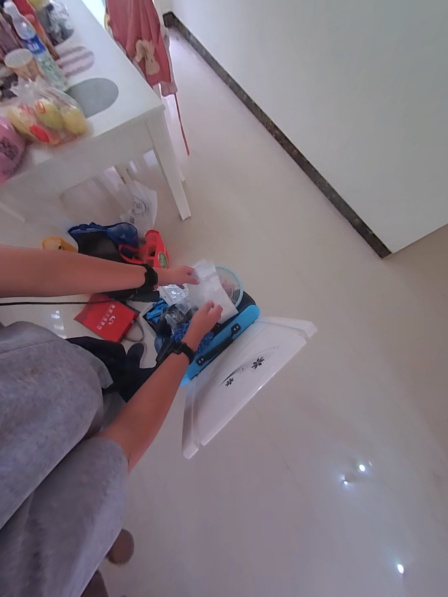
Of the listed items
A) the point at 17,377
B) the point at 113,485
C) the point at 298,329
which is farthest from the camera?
the point at 298,329

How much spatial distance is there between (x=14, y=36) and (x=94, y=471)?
1.70 m

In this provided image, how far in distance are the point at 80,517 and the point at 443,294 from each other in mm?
1839

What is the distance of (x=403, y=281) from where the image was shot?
1.31 metres

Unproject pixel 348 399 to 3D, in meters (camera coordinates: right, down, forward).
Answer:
(0.847, 0.689, 1.283)

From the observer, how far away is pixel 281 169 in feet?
5.71

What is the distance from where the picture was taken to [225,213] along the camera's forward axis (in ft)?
5.17

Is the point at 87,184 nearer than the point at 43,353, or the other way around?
the point at 43,353

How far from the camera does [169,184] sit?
3.791ft

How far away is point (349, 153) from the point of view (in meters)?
1.34

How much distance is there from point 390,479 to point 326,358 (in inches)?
28.48

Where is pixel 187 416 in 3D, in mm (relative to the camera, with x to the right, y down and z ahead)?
(-88, 290, 460)

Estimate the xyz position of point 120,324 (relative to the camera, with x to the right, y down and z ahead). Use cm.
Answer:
(-72.2, 17.8, 131.1)

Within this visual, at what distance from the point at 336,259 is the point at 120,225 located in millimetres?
1645

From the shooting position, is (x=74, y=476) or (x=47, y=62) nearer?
(x=74, y=476)

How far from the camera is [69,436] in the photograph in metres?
0.19

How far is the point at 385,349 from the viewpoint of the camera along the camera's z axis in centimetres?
134.6

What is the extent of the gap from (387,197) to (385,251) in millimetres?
357

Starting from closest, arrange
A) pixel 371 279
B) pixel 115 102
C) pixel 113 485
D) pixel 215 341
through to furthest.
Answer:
pixel 113 485, pixel 215 341, pixel 115 102, pixel 371 279

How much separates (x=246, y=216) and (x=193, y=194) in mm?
491

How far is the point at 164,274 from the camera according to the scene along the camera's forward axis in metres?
0.54

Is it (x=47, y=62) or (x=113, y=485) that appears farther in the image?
(x=47, y=62)

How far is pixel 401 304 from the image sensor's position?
134.0cm
